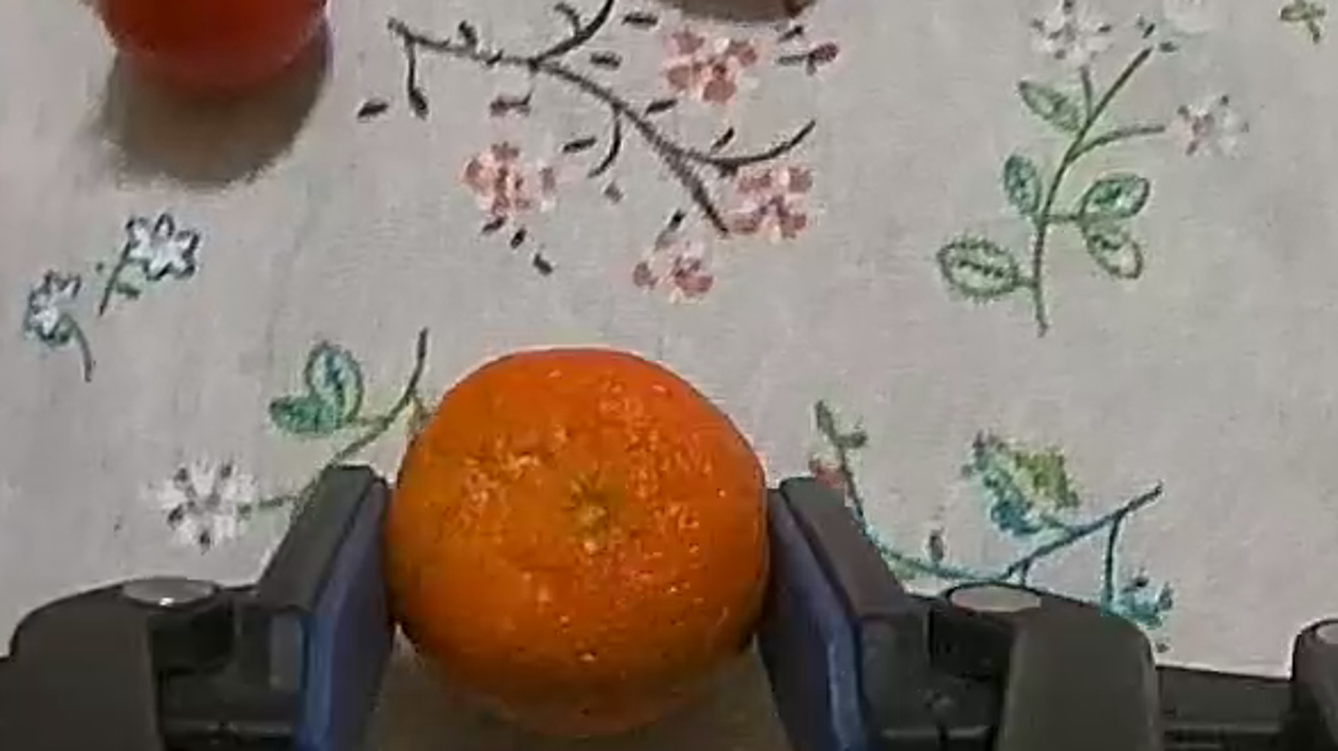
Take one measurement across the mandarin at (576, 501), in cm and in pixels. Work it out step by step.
Actual span ≈ 3.1 cm
Endpoints: (576, 350), (576, 736)
Span in pixels = 736 − 350 = 386 px
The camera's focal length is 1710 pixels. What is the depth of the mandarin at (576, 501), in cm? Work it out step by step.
Depth = focal length × actual span / span in pixels = 1710 × 3.1 / 386 = 13.7 cm
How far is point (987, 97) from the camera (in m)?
0.21
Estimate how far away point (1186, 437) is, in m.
0.18
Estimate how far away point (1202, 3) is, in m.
0.21
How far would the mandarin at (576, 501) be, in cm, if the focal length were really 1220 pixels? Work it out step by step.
Depth = focal length × actual span / span in pixels = 1220 × 3.1 / 386 = 9.8 cm
